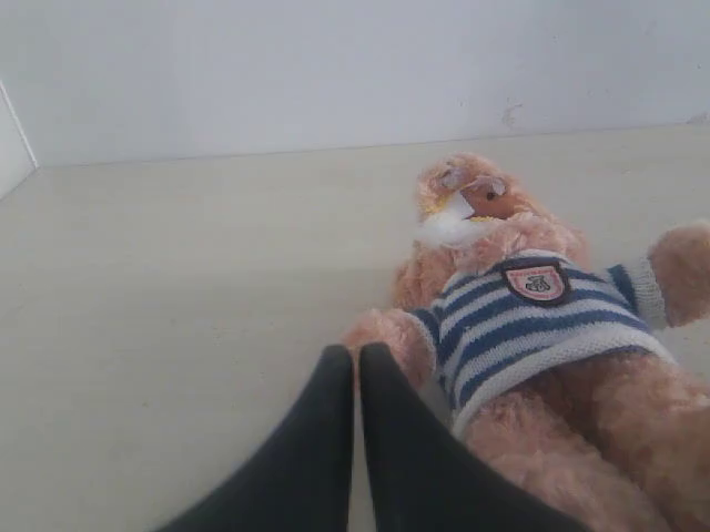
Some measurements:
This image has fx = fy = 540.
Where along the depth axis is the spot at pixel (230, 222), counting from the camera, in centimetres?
53.2
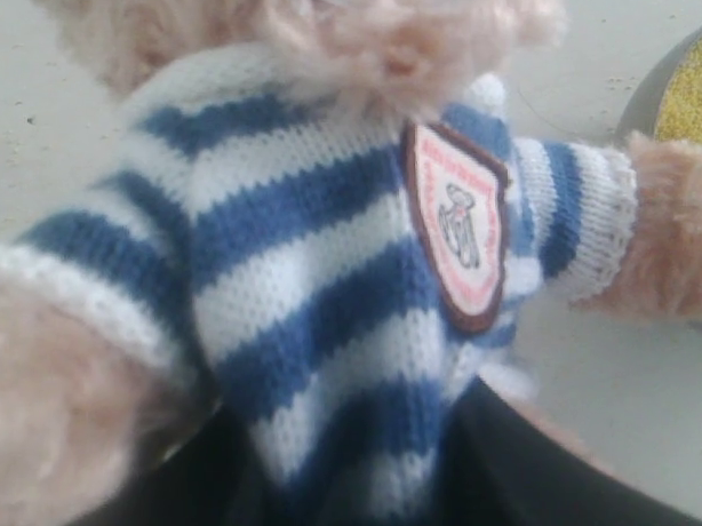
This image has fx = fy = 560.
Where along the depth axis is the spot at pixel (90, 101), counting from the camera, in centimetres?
26.4
